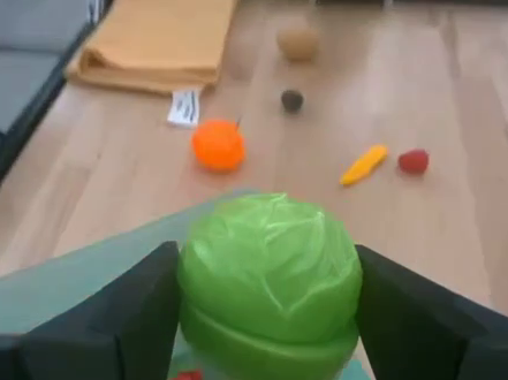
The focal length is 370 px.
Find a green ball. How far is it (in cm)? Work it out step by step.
Location: (272, 274)
Edge pixels: (183, 296), (358, 296)
Span in the image = 358 − 183 = 175 px
Physical span ≈ 4.3 cm
Depth = focal length × physical span ÷ span in the image = 370 × 4.3 ÷ 175 = 9.1 cm
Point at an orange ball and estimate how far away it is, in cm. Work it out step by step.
Location: (218, 145)
Edge pixels: (192, 145), (243, 145)
Span in the image = 243 − 192 = 51 px
Physical span ≈ 5.0 cm
Depth = focal length × physical span ÷ span in the image = 370 × 5.0 ÷ 51 = 36.3 cm
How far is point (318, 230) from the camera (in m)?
0.09
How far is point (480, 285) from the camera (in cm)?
29.8
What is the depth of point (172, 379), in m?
0.24
